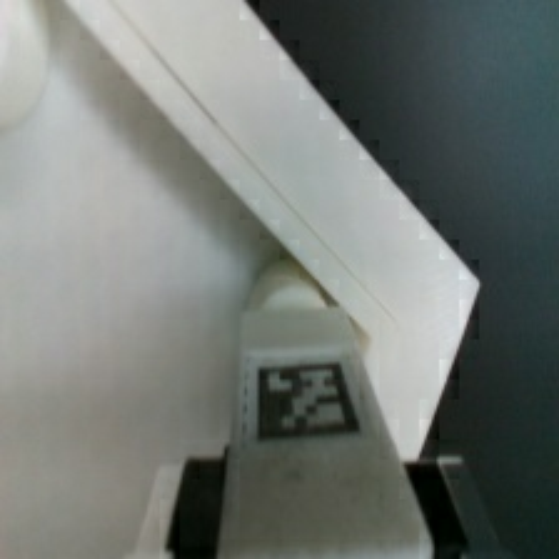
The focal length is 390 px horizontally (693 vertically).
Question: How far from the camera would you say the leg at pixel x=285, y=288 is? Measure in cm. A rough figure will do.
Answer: 13

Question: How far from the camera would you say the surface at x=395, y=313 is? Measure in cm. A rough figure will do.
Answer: 13

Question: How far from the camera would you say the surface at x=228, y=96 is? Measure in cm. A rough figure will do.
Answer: 12

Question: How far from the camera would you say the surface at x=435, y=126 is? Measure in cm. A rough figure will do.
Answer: 15

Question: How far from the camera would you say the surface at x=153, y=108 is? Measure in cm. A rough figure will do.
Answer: 14

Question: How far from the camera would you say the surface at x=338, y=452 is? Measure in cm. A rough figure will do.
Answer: 7

